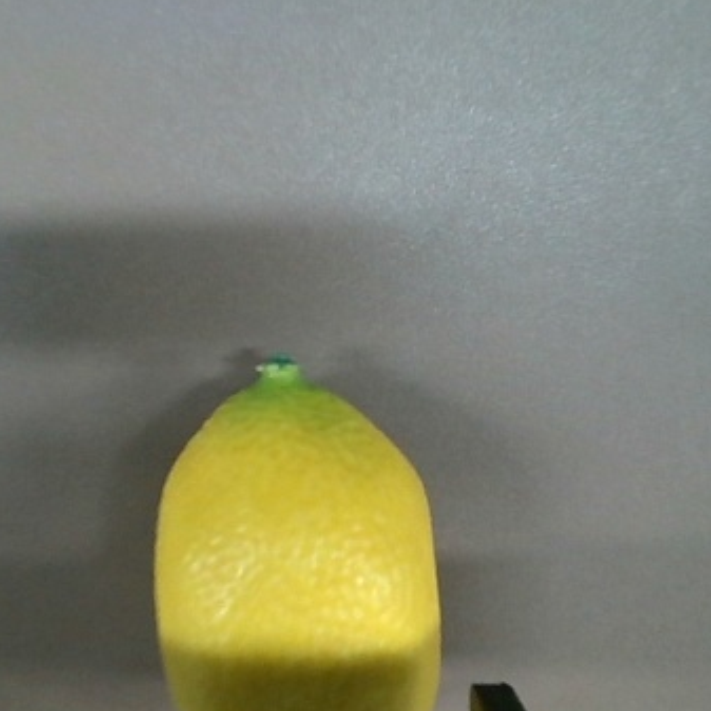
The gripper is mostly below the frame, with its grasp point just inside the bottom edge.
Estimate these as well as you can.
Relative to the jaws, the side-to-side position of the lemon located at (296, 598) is 1.3 cm to the right.
